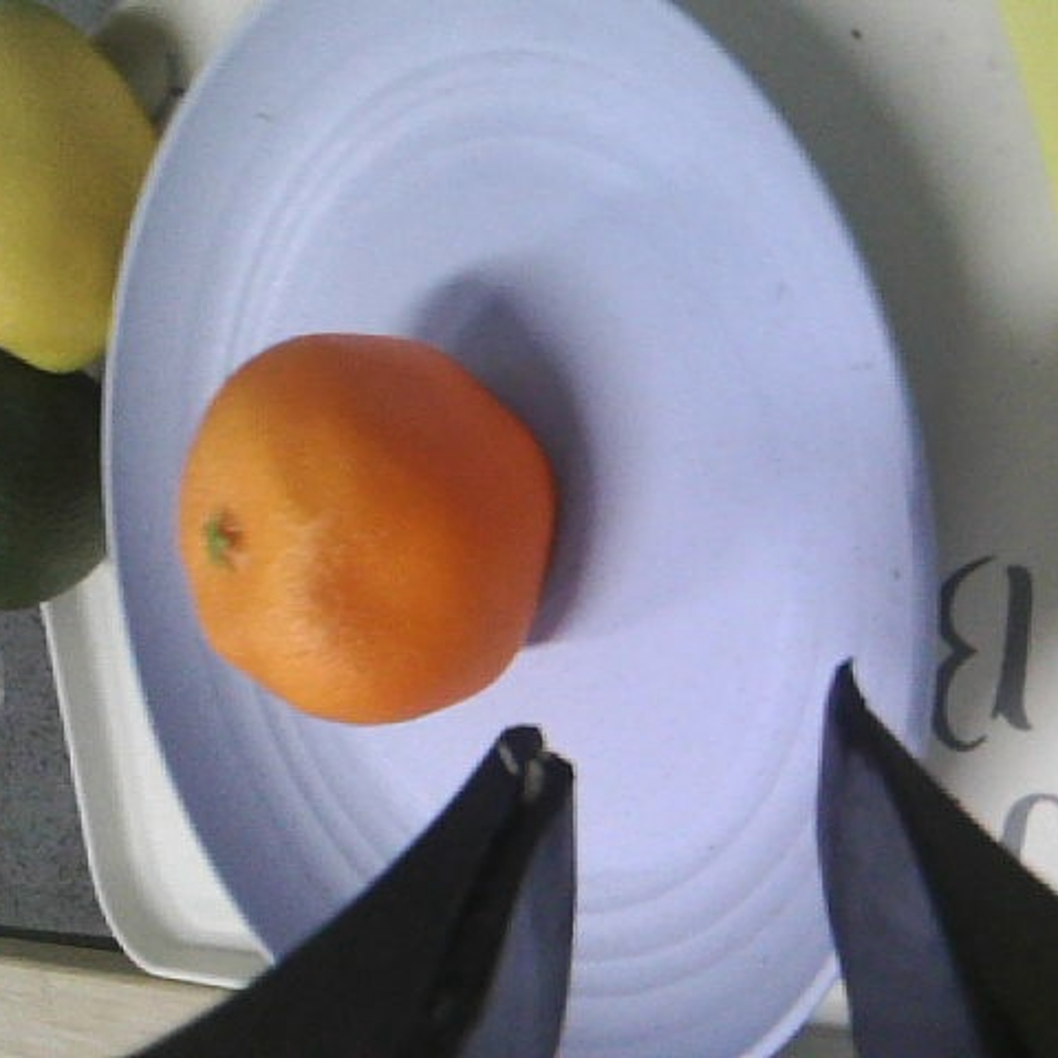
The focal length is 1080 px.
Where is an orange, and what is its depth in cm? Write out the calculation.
Location: (369, 505)
Edge pixels: (366, 336), (366, 721)
Span in the image = 721 - 336 = 385 px
Actual span ≈ 6.8 cm
Distance from the camera = focal length · actual span / span in the image = 1080 · 6.8 / 385 = 19.1 cm
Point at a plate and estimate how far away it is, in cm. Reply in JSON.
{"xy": [549, 188], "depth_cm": 21.5}
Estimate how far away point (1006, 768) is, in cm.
17.2
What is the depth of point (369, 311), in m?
0.25
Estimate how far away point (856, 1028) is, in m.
0.10
